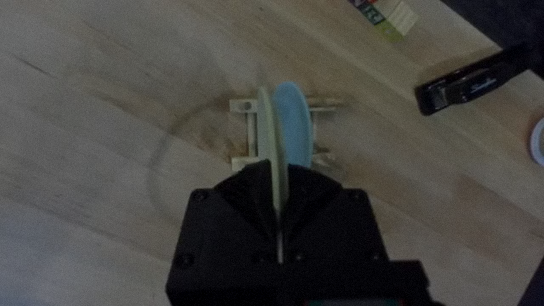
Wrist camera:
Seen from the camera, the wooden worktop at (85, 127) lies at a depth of 33 cm.
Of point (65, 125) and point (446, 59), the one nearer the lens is point (65, 125).
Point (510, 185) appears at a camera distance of 47 cm.
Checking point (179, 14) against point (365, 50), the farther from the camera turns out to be point (365, 50).
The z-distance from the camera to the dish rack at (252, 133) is 36 cm.
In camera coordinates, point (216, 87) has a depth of 36 cm.
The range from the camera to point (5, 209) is 32 cm.
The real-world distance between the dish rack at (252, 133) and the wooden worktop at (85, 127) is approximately 18 cm.
